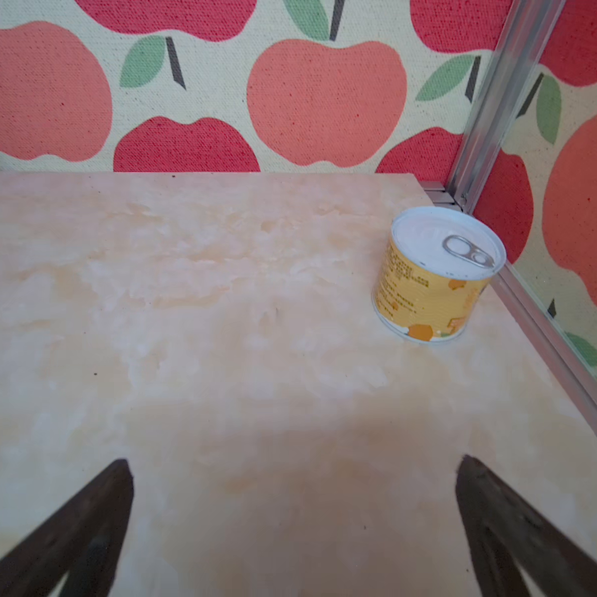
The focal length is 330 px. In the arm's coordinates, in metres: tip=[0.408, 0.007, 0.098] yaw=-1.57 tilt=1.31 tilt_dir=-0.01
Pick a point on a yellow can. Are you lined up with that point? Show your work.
Yellow can: pixel (446, 253)
Going straight down, the gripper lands at: (281, 559)
Error right in the picture ≈ 0.103 m
Error up in the picture ≈ 0.146 m
Picture right, in the arm's axes = (cos(yaw), sin(yaw)) = (cos(-1.57), sin(-1.57)) = (0.001, -1.000)
Picture up, in the arm's axes = (-sin(yaw), cos(yaw)) = (1.000, 0.001)
Move = error right × picture right + error up × picture up = 0.103 × (0.001, -1.000) + 0.146 × (1.000, 0.001) = (0.146, -0.103) m
Goal = tip + move = (0.408, 0.007) + (0.146, -0.103) = (0.554, -0.096) m
Length of the move = √(0.146² + (-0.103)²) = 0.179 m
Lined up (within 0.02 m)? 0.179 ≥ 0.02, so no
